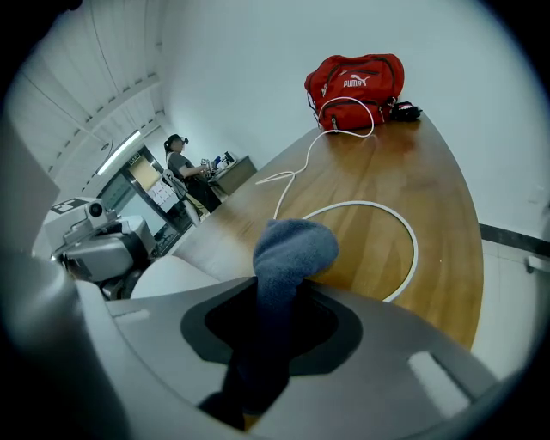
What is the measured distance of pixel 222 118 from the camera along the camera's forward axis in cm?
118.3

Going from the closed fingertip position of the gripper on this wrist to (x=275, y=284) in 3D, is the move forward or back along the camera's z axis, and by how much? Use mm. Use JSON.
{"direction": "back", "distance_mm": 31}

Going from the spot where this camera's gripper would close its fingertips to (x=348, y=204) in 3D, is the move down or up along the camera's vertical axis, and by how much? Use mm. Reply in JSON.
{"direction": "up", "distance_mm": 70}

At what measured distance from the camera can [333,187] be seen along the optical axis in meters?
0.202

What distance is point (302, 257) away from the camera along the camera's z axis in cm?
7.9

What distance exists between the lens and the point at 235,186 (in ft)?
4.771

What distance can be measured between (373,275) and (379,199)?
0.097m

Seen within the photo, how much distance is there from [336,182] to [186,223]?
168.72 inches

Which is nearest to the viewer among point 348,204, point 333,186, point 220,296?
point 220,296

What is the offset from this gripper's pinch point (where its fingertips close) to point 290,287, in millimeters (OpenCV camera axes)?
(17, -8, -30)

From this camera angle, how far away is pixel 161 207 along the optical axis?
3.019 metres

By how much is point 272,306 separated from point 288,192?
0.223 m

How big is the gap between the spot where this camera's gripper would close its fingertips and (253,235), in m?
0.124

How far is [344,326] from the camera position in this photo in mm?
42

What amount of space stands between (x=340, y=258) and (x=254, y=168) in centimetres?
159.4

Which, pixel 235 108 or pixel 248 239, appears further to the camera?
pixel 235 108

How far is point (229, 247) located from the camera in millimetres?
235

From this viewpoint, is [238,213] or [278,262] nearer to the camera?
[278,262]

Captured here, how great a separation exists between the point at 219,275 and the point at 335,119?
0.541m

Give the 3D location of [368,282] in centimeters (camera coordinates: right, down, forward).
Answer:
(7.7, 5.4, 8.7)

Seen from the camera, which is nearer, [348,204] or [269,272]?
[269,272]

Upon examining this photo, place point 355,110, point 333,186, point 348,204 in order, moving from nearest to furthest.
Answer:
point 348,204 < point 333,186 < point 355,110

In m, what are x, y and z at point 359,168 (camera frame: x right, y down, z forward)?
(0.150, -0.085, 0.200)

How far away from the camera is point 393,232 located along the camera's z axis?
0.332 feet

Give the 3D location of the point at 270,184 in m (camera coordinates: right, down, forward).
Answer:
(-0.014, -0.091, 0.358)

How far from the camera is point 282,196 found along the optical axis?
0.867ft

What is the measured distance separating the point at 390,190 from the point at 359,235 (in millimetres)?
83
